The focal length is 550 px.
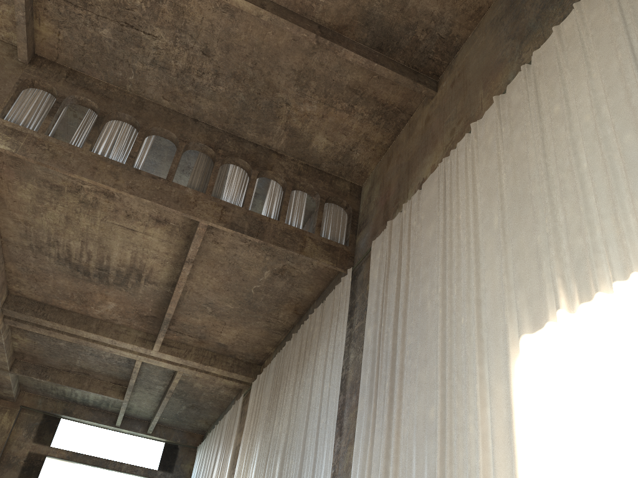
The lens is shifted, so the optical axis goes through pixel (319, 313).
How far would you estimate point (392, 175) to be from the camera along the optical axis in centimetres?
1215

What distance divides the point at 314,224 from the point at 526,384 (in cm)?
827

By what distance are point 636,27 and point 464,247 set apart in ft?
10.4

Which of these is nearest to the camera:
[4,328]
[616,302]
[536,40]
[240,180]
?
[616,302]

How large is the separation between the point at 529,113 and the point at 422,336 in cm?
336

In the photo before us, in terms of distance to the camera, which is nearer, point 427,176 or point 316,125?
point 427,176

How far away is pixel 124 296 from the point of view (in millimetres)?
15982

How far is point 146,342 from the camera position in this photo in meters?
17.6

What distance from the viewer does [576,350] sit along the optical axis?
5.22 meters

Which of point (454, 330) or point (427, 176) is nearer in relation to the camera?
point (454, 330)

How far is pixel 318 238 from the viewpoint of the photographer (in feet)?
41.8

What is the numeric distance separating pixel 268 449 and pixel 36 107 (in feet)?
31.2

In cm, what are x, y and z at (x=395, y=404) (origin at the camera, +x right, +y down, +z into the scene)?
(114, 137, 819)

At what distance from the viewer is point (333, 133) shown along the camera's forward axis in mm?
12794

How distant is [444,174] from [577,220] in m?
3.71

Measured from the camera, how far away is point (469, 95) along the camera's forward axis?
9.64 meters

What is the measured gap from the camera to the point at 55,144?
1111cm

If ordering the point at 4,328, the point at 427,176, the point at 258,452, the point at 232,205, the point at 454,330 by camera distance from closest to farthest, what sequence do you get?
the point at 454,330, the point at 427,176, the point at 232,205, the point at 258,452, the point at 4,328

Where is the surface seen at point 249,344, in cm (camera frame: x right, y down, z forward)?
(-223, 102, 1761)

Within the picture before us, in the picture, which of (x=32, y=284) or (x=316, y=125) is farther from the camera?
(x=32, y=284)

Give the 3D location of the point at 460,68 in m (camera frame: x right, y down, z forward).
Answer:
(2.69, -4.63, 10.38)

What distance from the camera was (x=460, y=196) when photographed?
846 centimetres

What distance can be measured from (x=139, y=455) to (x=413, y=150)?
47700 millimetres
